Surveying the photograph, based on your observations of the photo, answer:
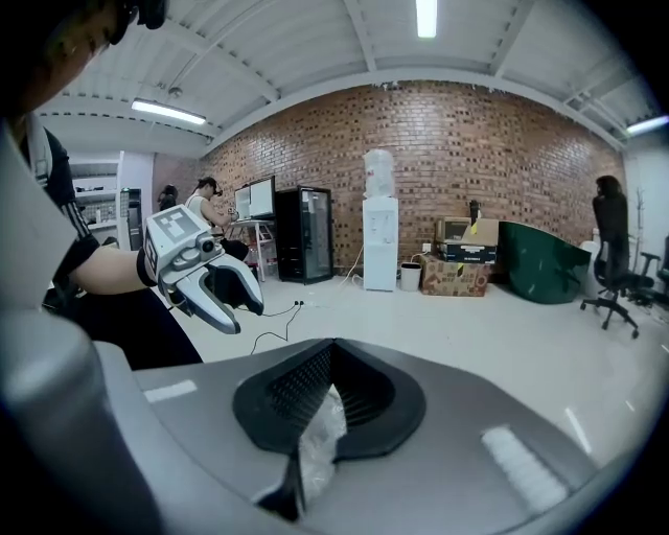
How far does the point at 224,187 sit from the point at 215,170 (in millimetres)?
516

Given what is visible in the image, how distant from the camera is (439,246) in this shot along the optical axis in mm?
1397

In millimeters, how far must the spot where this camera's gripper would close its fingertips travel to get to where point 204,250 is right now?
206

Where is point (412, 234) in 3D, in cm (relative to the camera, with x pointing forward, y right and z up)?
(161.5, 84.7, 30.3)

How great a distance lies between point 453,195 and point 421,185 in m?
0.36

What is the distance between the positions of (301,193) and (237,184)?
1643 mm

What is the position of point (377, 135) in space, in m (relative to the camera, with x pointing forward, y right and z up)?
(1.471, 0.485, 1.439)

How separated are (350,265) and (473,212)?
1.48 meters

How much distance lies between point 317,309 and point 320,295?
10.61 inches

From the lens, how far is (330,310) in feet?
3.79

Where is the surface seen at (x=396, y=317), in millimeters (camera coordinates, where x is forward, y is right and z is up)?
(1017, 426, -381)

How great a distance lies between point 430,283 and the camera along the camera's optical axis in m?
1.27

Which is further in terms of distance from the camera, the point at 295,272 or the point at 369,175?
the point at 295,272

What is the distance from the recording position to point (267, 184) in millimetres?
1598

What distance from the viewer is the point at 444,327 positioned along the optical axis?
828 mm

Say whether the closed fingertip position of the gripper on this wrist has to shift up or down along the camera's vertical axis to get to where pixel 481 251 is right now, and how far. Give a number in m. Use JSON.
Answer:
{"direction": "up", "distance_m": 0.147}

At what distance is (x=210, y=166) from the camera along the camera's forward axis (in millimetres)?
2454

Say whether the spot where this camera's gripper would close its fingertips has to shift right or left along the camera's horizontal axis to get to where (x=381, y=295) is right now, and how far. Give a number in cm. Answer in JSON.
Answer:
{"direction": "right", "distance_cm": 42.3}

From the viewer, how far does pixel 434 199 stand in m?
1.45

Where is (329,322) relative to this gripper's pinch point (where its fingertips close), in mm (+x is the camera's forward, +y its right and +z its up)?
(898, -28, -346)

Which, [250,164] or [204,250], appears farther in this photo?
[250,164]

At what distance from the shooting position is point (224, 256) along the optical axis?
8.52 inches

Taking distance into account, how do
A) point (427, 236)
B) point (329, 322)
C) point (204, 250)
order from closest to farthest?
1. point (204, 250)
2. point (329, 322)
3. point (427, 236)

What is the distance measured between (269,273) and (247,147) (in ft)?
6.92

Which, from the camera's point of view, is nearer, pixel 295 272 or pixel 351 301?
pixel 351 301

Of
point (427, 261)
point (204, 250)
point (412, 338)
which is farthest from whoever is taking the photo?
point (427, 261)

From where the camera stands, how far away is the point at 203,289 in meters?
0.16
